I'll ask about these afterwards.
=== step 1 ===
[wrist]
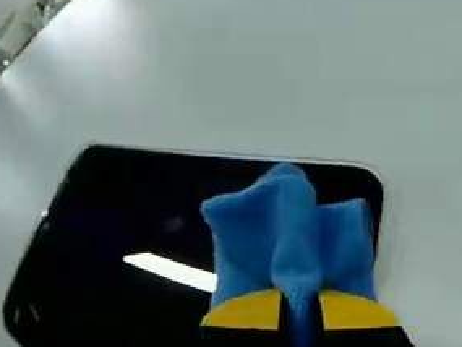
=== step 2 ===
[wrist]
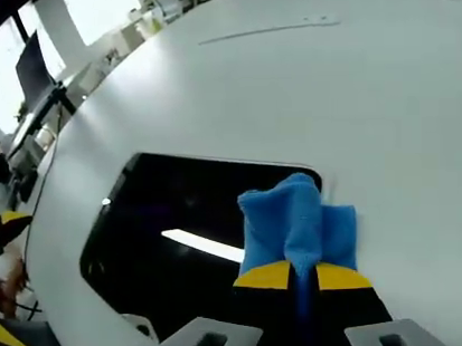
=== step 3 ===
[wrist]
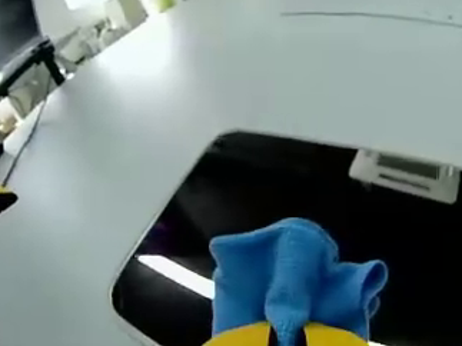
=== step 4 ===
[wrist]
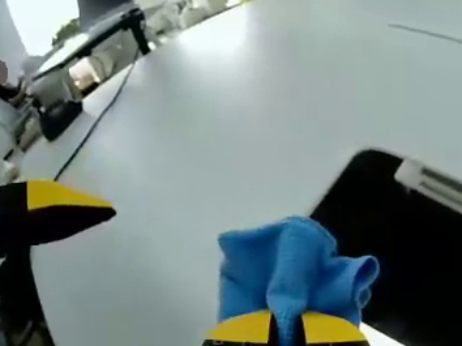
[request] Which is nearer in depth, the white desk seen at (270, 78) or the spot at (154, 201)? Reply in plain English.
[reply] The spot at (154, 201), by the look of it.
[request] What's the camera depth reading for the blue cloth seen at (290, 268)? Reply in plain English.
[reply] I'd estimate 0.113m.
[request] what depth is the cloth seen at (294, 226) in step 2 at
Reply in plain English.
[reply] About 0.114m.
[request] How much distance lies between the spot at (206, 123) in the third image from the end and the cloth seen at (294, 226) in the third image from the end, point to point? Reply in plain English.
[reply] 0.175m or so.
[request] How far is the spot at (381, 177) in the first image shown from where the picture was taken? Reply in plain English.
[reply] Looks like 0.146m.
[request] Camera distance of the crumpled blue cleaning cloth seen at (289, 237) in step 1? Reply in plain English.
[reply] 0.117m from the camera.
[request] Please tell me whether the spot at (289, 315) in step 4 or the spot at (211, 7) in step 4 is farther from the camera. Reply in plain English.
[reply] I'd go with the spot at (211, 7) in step 4.
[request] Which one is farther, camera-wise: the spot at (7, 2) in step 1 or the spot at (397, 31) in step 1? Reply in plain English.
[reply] My answer is the spot at (7, 2) in step 1.
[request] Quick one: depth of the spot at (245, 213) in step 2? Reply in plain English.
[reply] Looks like 0.132m.
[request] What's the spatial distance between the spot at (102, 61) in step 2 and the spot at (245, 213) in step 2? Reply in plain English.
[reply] 5.428m
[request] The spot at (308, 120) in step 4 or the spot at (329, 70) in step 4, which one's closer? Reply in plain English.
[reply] The spot at (308, 120) in step 4 is closer.
